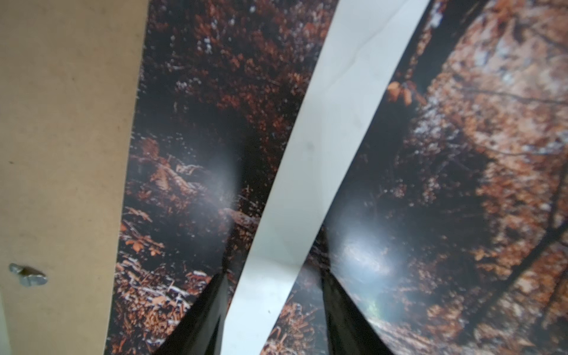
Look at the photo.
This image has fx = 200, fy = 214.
The brown backing board located at (61, 154) to the white mat located at (322, 138), how far in inches? No need to be exact.
4 inches

Point (157, 314) to point (80, 290), how far in inches? No need to be exact.
2 inches

Point (180, 54) to point (427, 198), how far in inches? No need to be exact.
4 inches

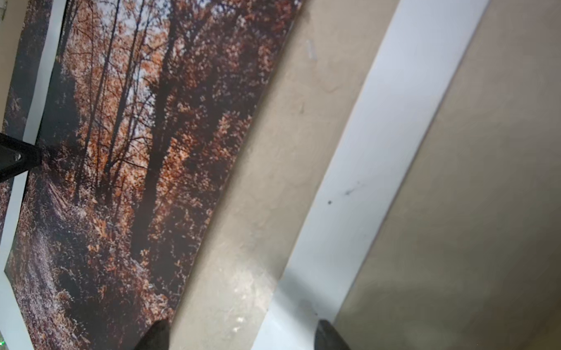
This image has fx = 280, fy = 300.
Point (45, 256) to the white mat located at (363, 152), how far in inches? No need to be exact.
10 inches

Point (269, 320) to point (64, 41), how far in inches? No need to be exact.
10 inches

Point (223, 293) to point (478, 272), how far in inches? No need to be exact.
4 inches

